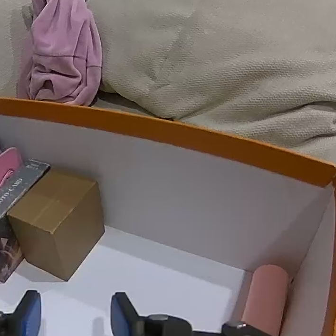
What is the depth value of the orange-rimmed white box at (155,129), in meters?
That's 0.249 meters.
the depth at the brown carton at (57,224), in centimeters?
It's roughly 23.6 centimeters from the lens.
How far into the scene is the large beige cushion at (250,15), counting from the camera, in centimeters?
I'd say 39.9 centimeters.
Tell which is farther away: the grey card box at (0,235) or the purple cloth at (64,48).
I think the purple cloth.
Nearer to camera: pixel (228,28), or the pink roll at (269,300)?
Closer: the pink roll at (269,300)
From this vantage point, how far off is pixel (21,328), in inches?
I'd estimate 3.3 inches.
